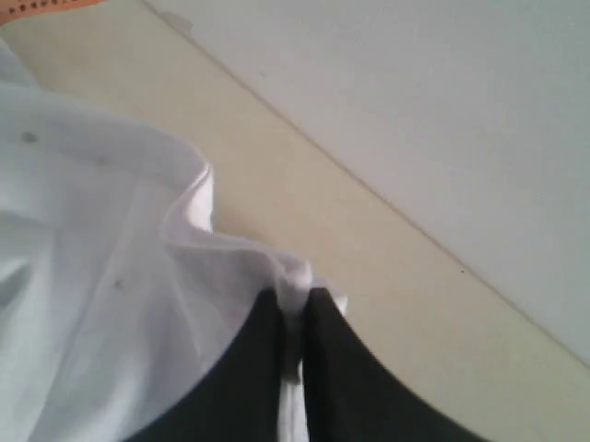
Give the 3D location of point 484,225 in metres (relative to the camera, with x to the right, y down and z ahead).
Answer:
(0.107, 0.014, 0.255)

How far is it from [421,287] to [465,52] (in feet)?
0.434

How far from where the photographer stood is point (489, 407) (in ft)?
0.817

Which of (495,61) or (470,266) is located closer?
(495,61)

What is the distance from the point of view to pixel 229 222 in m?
0.230

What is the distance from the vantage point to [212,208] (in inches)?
9.05

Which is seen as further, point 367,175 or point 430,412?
point 367,175

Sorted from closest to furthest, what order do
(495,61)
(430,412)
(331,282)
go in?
1. (430,412)
2. (495,61)
3. (331,282)

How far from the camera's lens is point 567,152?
0.201m

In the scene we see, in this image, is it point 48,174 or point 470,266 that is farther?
point 470,266

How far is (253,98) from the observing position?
27.0 cm

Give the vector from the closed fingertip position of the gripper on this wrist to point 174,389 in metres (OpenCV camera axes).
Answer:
(-0.048, 0.046, 0.067)

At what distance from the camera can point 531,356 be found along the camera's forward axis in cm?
27.4

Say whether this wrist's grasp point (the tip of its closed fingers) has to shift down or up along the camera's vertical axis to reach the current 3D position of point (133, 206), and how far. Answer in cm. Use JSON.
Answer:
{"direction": "up", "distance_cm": 2.9}

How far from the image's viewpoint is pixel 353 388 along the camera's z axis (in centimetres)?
7.3

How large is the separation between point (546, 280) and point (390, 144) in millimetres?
118

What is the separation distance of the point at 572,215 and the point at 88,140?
0.761ft

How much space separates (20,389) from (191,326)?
6.4 centimetres

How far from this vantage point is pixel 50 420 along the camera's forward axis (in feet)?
0.554

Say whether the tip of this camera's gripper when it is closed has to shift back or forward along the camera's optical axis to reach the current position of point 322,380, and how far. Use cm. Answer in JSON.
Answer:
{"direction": "back", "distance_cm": 4.4}

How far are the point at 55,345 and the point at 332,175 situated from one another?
6.45 inches

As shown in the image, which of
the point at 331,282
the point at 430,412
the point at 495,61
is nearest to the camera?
the point at 430,412

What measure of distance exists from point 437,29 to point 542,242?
12.7 cm

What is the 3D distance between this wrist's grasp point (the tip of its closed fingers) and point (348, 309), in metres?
0.124

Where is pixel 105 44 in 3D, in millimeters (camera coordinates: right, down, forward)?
(-99, -82, 241)

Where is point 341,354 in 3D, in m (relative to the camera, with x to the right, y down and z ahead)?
(0.009, 0.028, 0.084)

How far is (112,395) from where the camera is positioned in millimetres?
179
